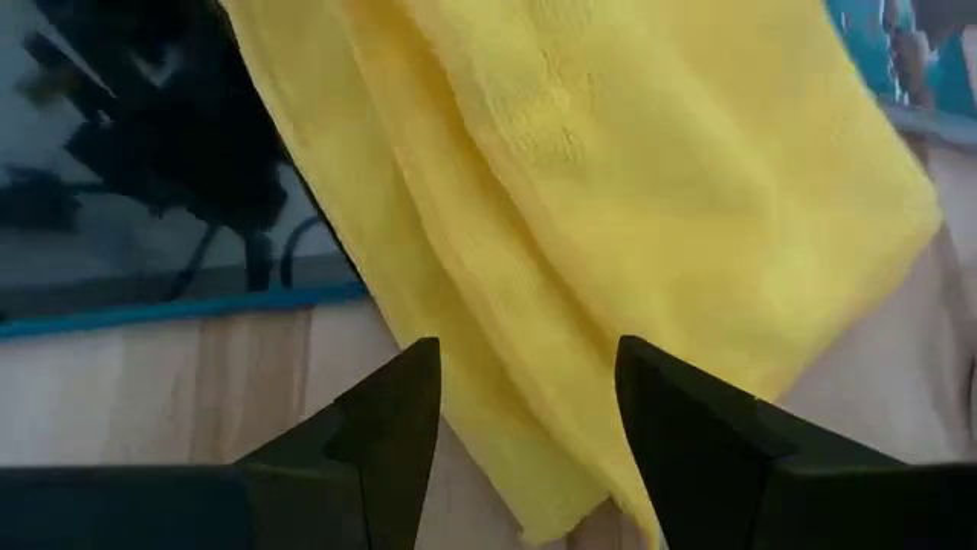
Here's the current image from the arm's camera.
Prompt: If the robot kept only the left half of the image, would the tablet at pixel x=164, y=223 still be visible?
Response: Yes.

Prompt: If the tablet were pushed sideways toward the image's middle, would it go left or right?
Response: Right.

